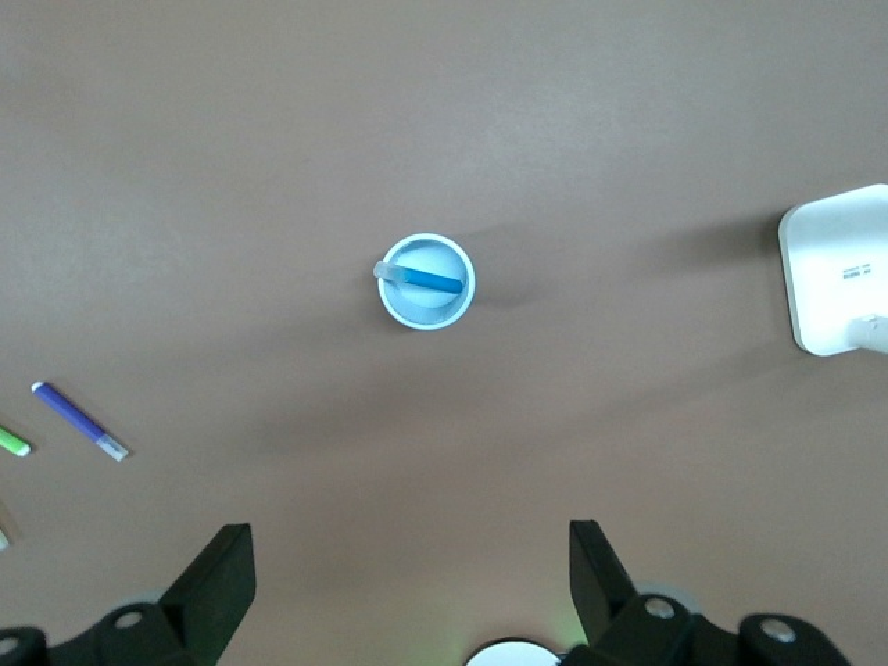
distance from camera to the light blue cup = 58.3 cm
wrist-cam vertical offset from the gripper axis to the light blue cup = up 3.9 cm
